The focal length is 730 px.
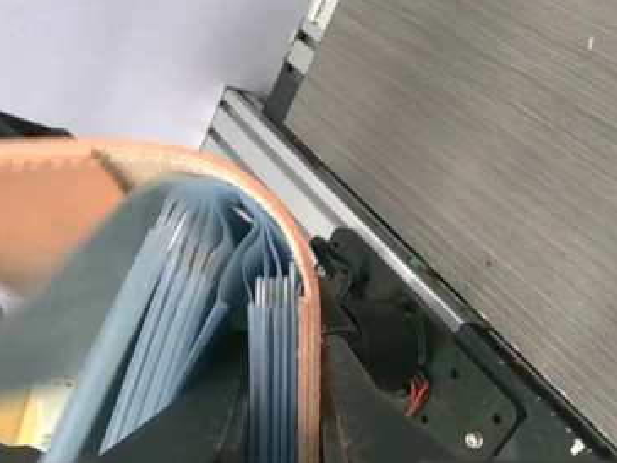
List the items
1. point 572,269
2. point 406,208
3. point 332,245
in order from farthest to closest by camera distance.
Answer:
1. point 332,245
2. point 406,208
3. point 572,269

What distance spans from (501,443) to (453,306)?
0.09m

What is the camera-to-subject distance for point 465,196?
47.3cm

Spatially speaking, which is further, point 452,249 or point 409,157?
point 409,157

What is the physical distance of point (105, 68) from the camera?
0.61 m

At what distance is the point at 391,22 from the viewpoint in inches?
20.98

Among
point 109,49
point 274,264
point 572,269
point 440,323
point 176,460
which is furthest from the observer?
point 109,49

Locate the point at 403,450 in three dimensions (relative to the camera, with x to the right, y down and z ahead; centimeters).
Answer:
(1.1, 2.6, 8.6)

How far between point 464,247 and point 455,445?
0.12 m

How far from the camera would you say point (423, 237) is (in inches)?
19.55

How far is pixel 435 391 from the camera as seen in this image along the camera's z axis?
1.531 ft

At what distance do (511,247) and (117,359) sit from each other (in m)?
0.37

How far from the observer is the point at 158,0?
1.984 feet

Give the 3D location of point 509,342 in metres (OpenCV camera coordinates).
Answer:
(0.121, 0.067, 0.440)

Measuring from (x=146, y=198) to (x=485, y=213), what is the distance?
0.36 meters

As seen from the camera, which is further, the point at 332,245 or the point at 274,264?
the point at 332,245

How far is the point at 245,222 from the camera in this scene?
0.12 meters

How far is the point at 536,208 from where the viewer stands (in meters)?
0.43

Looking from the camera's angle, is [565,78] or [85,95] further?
[85,95]

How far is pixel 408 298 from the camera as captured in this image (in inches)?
19.34

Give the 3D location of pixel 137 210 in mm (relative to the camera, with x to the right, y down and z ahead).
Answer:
(-30, -4, 127)

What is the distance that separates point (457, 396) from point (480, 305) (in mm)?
59
